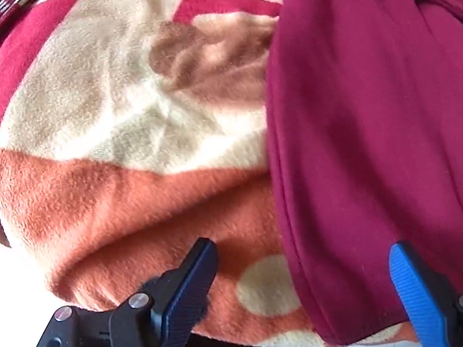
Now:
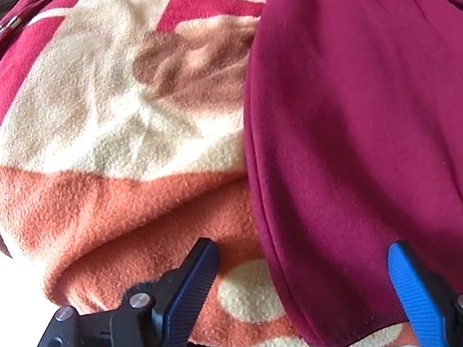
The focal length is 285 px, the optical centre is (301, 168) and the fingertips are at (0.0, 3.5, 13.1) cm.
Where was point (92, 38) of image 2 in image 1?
[106, 23]
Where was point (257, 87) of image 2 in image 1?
[278, 88]
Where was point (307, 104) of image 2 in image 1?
[325, 108]
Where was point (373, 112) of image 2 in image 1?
[383, 119]
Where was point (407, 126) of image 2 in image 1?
[414, 134]
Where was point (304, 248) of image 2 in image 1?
[323, 245]
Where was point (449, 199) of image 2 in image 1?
[450, 205]
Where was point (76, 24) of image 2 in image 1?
[90, 7]
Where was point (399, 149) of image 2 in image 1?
[406, 156]
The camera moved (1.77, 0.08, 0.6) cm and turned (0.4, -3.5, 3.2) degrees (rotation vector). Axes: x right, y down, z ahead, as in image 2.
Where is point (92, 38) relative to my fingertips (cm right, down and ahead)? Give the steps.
Match in image 1: (106, 23)
Lens distortion: too large to triangulate
Depth ≈ 14.4 cm
Right of the camera ≈ -14.7 cm
Down from the camera ≈ -9.1 cm
Offset = (right, down, depth) − fingertips = (-14.7, -9.1, 14.4) − (0.0, 3.5, 13.1) = (-14.7, -12.6, 1.3) cm
Would the fingertips close on that exact spot? no
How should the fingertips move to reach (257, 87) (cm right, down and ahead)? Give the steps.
Match in image 1: (278, 88)
Lens distortion: small
With the camera's turn undone = (278, 88) rotated by (-0.4, 3.5, -3.2) degrees = (291, 91)
Shift in x = 291 − 257 = 34 px
Pixels from centre = 291 − 301 = -10 px
Depth = (focal length × move right − pixels from centre × move ahead) ÷ shift = (285 × 1.77 − (-10) × 0.6) ÷ 34 = (504.45 − (-6)) ÷ 34 = 510.45 ÷ 34 = 15.0 cm
Right of the camera ≈ -2.4 cm
Down from the camera ≈ -4.4 cm
Offset = (right, down, depth) − fingertips = (-2.4, -4.4, 15.0) − (0.0, 3.5, 13.1) = (-2.4, -7.9, 1.9) cm
Would the fingertips close on that exact spot? no
